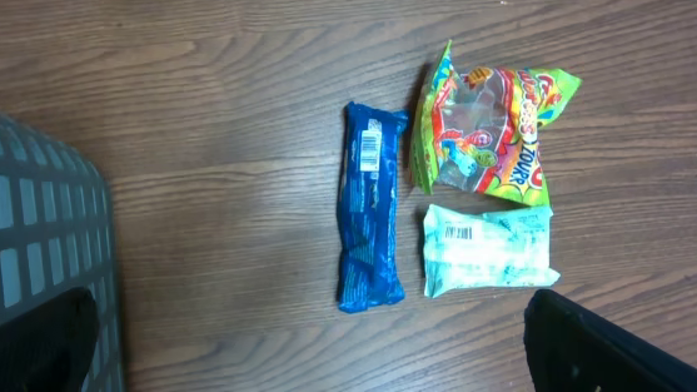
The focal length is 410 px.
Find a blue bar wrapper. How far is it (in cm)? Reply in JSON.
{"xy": [369, 287], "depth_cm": 35.4}
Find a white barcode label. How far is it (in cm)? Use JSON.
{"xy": [372, 135], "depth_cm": 36.2}
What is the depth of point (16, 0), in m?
0.381
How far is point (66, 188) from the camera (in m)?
0.271
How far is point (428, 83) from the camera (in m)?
0.371
